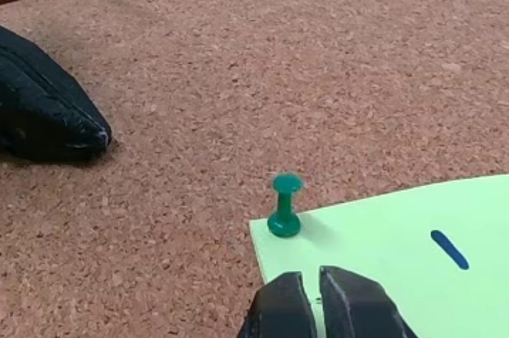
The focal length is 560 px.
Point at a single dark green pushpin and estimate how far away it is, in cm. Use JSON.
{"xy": [283, 206], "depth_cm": 12.6}
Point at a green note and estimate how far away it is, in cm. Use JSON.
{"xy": [468, 262], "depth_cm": 12.2}
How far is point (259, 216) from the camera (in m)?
0.135
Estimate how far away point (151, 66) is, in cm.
18.8
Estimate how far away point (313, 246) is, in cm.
12.6
